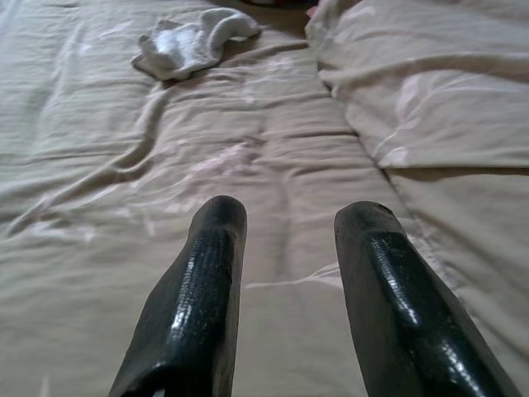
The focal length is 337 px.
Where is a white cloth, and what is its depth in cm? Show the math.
Location: (195, 37)
Edges: (134, 67), (249, 16)
Size in the image = √((249 − 134)² + (67 − 16)²) = 126 px
Actual size ≈ 21.8 cm
Depth = focal length × actual size ÷ size in the image = 337 × 21.8 ÷ 126 = 58.3 cm
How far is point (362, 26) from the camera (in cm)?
40.5
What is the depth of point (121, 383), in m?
0.06
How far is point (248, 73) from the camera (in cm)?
51.9
